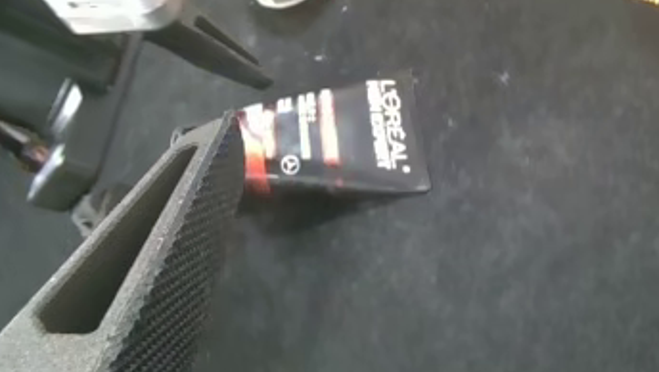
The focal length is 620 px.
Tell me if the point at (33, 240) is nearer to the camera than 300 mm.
No
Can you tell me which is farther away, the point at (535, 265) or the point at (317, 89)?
The point at (317, 89)
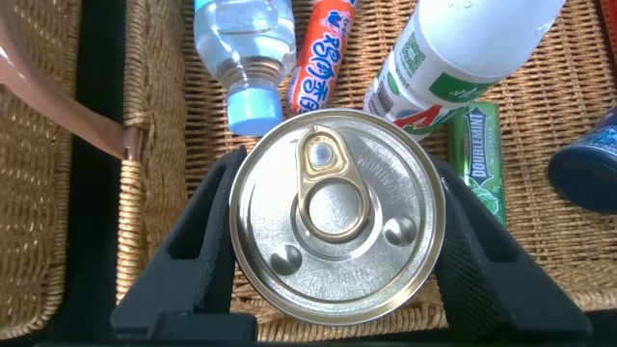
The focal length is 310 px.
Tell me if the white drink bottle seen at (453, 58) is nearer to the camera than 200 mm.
Yes
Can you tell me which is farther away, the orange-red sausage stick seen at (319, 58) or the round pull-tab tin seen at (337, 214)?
The orange-red sausage stick
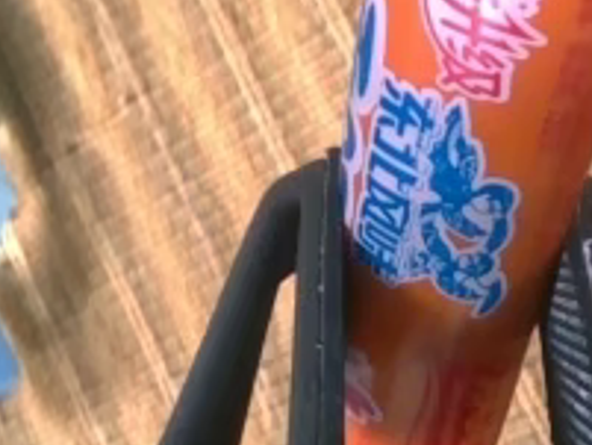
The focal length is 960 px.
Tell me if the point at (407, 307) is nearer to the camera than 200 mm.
Yes
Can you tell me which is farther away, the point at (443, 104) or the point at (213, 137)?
The point at (213, 137)
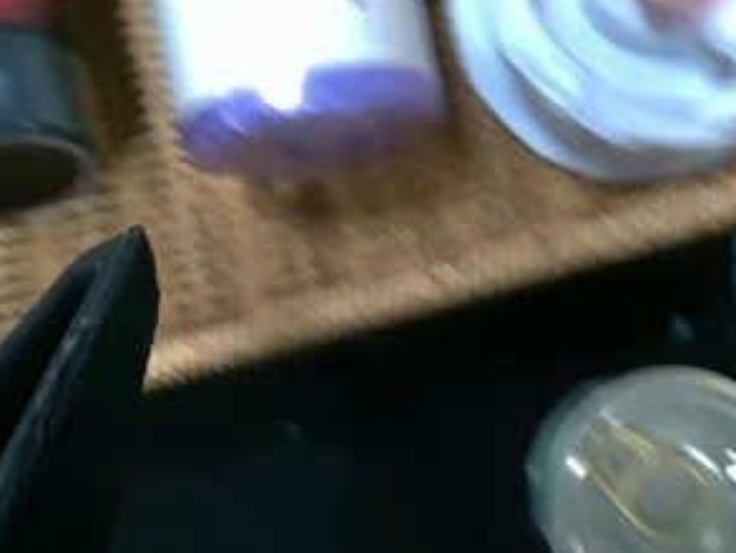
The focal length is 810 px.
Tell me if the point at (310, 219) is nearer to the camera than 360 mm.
Yes
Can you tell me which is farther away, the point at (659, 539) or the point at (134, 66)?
The point at (134, 66)
